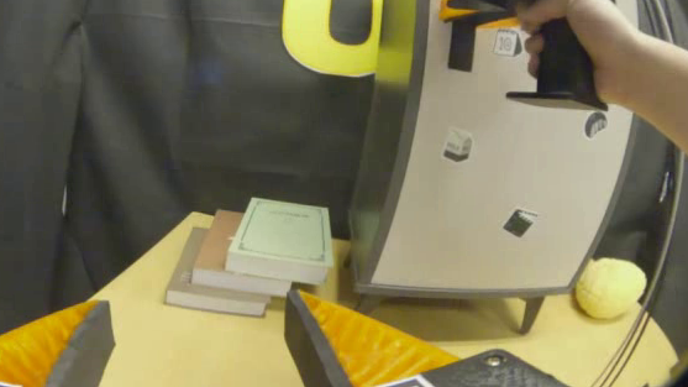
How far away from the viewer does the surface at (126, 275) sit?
63.8 cm or so.
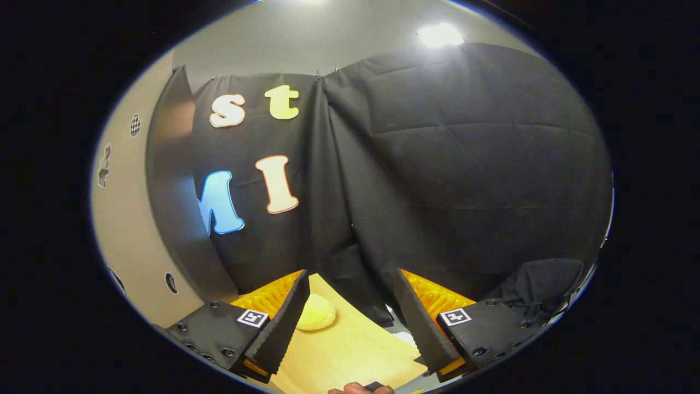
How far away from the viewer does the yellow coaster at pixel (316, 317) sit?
41.9 cm or so.
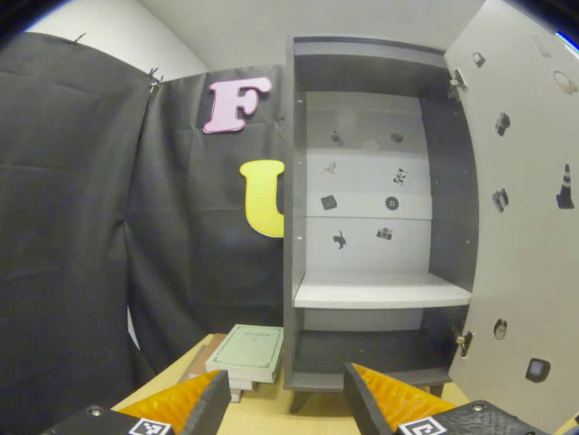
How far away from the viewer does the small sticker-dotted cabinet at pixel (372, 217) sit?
69.5 cm or so.
